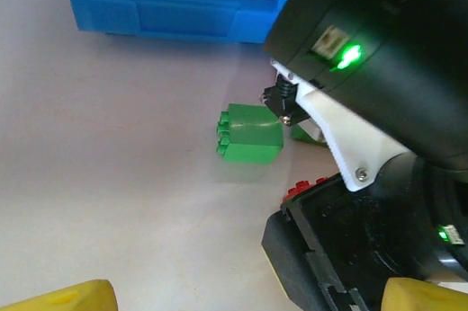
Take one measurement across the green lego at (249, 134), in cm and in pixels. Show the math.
Actual size ≈ 4.2 cm
Edges: (248, 162), (252, 105)
Size in the image = sqrt((252 - 248)^2 + (162 - 105)^2) = 57 px
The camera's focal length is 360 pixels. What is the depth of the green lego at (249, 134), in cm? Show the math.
Distance from the camera = focal length * actual size / size in the image = 360 * 4.2 / 57 = 26.5 cm
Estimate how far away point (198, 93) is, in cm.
28.3
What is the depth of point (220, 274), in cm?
23.6
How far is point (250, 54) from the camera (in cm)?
30.9
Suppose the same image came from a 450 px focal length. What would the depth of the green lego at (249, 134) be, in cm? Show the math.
Distance from the camera = focal length * actual size / size in the image = 450 * 4.2 / 57 = 33.2 cm
